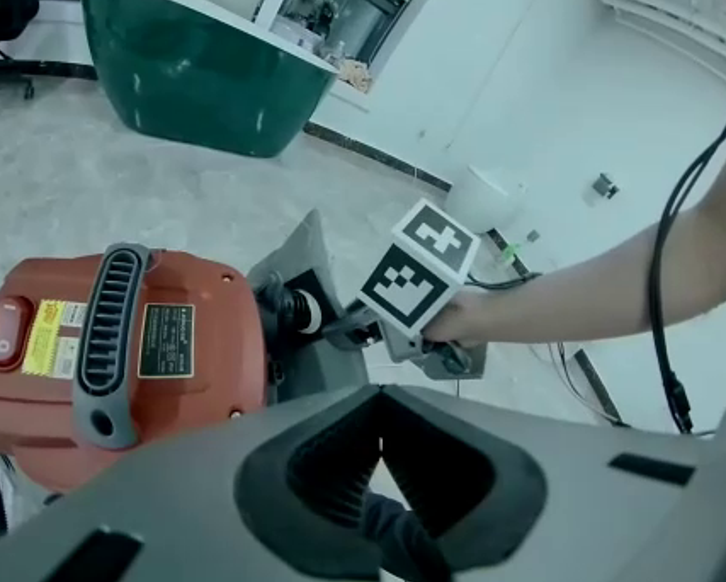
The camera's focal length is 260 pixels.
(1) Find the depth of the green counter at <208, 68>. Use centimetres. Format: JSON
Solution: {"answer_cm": 66.0}
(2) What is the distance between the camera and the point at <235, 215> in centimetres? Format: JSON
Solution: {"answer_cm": 84.4}
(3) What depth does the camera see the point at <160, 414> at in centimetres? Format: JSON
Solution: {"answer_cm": 13.7}
